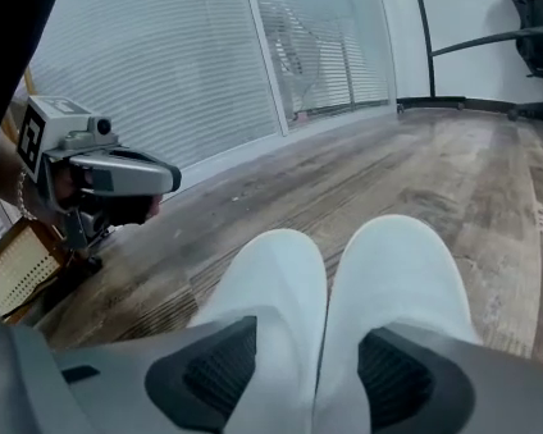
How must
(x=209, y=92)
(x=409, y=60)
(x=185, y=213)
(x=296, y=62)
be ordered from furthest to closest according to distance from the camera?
(x=409, y=60)
(x=296, y=62)
(x=209, y=92)
(x=185, y=213)

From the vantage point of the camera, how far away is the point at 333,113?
905mm

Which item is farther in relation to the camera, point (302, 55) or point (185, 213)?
point (302, 55)

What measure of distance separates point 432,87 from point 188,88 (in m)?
1.507

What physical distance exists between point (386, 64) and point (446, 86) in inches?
19.12

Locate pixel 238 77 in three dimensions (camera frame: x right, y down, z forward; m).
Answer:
(-0.143, -0.547, 0.680)

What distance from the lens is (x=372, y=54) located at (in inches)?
37.09

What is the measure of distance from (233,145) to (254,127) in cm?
11.5

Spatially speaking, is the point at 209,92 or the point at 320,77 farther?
the point at 320,77

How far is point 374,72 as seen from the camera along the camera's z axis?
97.9 centimetres

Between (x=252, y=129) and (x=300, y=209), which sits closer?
(x=300, y=209)

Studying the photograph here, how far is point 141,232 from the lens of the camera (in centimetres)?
46.5

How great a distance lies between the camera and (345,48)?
0.851 meters

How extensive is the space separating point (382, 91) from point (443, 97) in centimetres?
48.5

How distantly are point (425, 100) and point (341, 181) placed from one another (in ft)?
4.695

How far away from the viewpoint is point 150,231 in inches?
17.72

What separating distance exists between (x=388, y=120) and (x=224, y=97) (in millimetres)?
776

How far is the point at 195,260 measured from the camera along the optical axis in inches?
11.40

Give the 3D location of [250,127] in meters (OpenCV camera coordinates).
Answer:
(-0.091, -0.361, 0.751)

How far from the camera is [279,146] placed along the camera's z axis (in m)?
0.813

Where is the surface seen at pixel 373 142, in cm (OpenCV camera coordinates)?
(31.5, -24.0, 53.8)

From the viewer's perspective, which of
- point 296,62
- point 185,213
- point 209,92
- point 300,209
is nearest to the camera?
point 300,209

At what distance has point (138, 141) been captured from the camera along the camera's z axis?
0.591 metres
